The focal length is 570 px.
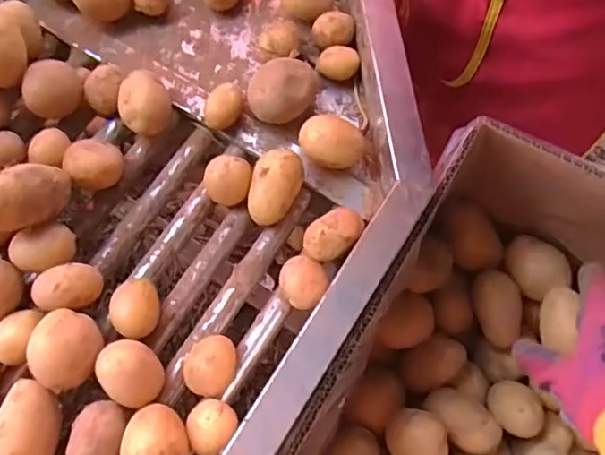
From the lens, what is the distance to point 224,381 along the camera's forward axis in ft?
1.217

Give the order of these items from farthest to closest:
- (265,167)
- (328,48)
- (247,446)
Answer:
(328,48), (265,167), (247,446)

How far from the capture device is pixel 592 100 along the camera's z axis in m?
0.495

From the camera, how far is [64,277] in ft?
1.216

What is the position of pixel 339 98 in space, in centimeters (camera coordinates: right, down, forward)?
(2.9, -10.2, 45.3)

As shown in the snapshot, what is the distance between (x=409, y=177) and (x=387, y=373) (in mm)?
185

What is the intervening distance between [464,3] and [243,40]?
0.577 feet

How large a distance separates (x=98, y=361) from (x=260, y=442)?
4.50 inches

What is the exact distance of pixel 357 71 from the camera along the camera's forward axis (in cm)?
44.6

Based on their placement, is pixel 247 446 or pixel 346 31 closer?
pixel 247 446

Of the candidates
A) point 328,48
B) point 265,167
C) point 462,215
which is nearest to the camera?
point 265,167

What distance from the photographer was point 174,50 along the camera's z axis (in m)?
0.467

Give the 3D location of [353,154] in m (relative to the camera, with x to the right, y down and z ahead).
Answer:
(0.036, -0.052, 0.408)

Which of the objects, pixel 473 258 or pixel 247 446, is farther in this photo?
pixel 473 258

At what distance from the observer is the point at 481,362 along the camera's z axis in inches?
19.81

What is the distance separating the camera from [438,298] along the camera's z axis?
0.488 metres

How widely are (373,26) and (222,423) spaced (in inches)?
11.55

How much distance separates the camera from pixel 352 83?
45.5 cm

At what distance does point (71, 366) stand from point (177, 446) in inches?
3.20

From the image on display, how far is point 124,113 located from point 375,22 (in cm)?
19.6

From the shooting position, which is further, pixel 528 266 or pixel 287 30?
pixel 528 266

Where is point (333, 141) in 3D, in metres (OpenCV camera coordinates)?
(0.022, -0.060, 0.403)

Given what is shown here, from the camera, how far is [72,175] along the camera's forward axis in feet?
1.291
